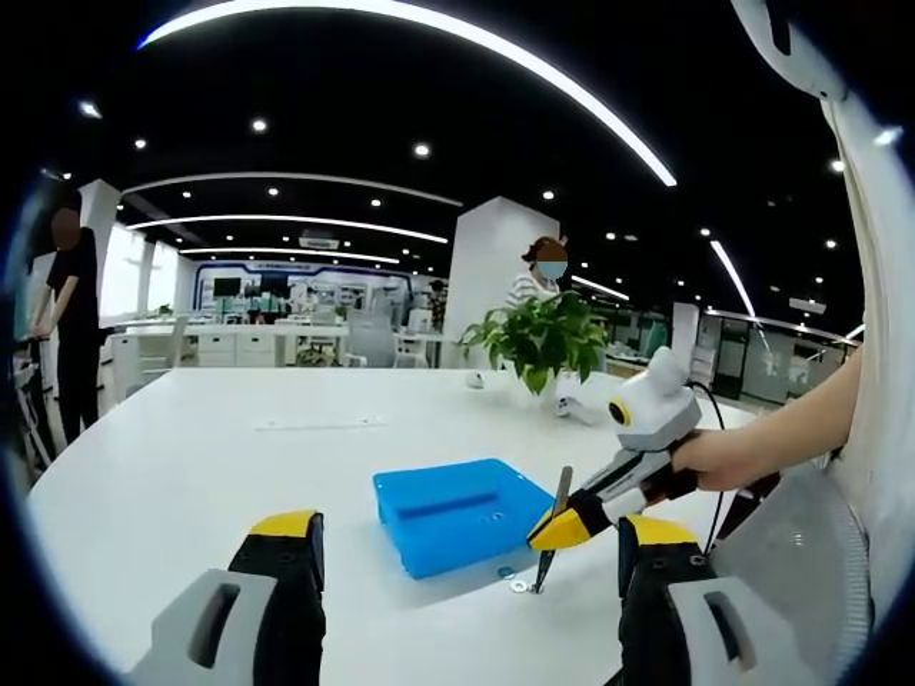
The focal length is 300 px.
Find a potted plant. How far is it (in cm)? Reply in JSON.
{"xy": [551, 336], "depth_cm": 73.0}
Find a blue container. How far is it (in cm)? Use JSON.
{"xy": [455, 515], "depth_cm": 32.8}
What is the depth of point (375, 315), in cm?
252.2
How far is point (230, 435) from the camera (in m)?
0.399
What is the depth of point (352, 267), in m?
4.662
